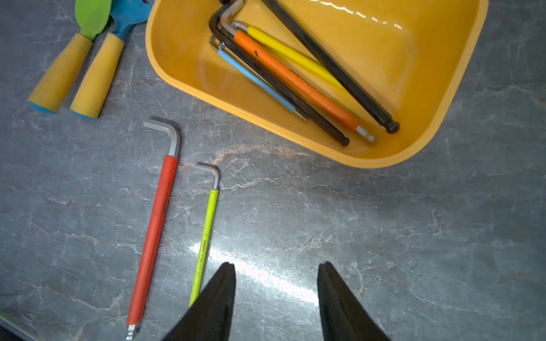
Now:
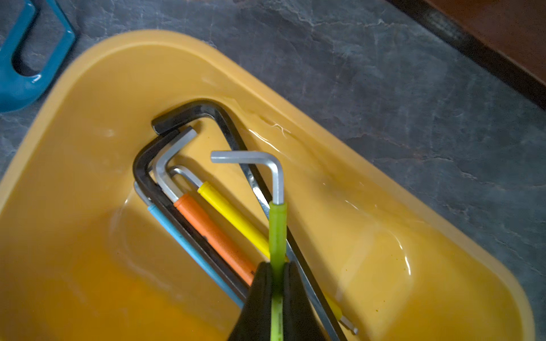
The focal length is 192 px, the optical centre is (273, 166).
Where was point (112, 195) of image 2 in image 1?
[196, 48]
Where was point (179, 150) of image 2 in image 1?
[235, 14]
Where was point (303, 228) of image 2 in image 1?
[323, 42]
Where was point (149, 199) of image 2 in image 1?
[218, 42]
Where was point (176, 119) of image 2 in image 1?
out of view
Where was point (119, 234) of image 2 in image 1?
[201, 75]
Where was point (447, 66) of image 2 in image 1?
out of view
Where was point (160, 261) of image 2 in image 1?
[227, 90]
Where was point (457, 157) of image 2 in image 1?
out of view
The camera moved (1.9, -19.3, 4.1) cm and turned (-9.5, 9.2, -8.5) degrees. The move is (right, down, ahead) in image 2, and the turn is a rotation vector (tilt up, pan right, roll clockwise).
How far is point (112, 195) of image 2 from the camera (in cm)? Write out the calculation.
In image 1: (196, 48)
Lens distortion: small, but non-square pixels can throw off triangulation
Depth by eye ≈ 13.8 cm
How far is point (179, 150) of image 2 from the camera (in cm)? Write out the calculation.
In image 1: (235, 14)
Lens distortion: small, but non-square pixels can throw off triangulation
Depth by eye ≈ 13.8 cm
